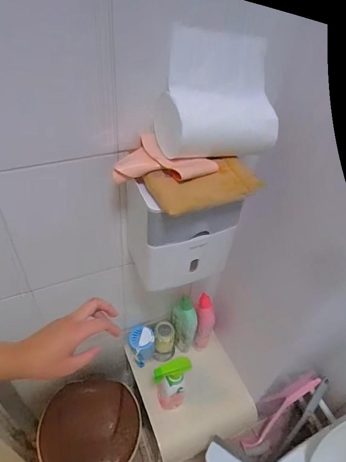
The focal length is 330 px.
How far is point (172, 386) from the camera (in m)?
0.845
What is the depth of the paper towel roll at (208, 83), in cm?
52.4
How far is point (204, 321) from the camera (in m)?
0.954
